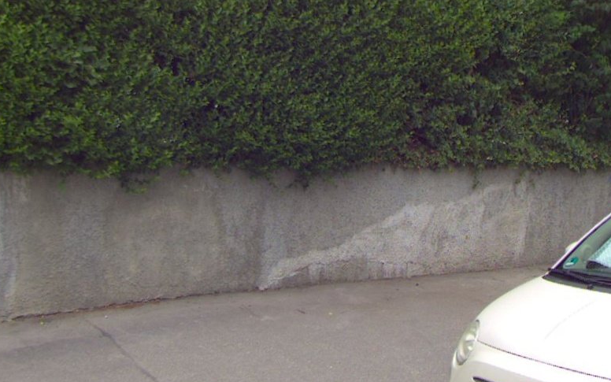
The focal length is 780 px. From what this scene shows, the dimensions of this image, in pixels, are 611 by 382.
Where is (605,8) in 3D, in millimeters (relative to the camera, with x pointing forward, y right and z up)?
(9520, 3696, 2169)

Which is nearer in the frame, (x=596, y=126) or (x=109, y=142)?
(x=109, y=142)

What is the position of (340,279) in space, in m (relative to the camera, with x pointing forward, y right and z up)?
(7.81, 0.35, -0.85)

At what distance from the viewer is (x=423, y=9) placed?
7.84 m

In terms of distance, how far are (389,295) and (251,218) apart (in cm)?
147

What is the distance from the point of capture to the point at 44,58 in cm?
614

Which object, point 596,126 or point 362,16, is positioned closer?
point 362,16

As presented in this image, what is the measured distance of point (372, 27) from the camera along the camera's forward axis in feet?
24.7

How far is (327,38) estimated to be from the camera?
7304 millimetres

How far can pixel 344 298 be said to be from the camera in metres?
7.21

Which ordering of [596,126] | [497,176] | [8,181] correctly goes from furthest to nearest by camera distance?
[596,126]
[497,176]
[8,181]

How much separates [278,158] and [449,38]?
2.19 meters

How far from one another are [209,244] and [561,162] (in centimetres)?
460

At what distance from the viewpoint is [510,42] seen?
8511 mm

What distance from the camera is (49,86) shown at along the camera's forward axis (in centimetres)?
623

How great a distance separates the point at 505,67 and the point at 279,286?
3531 mm

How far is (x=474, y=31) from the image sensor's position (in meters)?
8.16

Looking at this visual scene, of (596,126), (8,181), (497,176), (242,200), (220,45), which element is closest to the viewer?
(8,181)

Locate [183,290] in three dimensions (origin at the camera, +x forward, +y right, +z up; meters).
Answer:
(7.08, -1.11, -0.87)

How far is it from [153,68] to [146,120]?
1.41 feet

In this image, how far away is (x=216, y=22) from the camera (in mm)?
6874

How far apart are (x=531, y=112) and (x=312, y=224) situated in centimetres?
304

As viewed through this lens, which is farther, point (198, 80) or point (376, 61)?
point (376, 61)
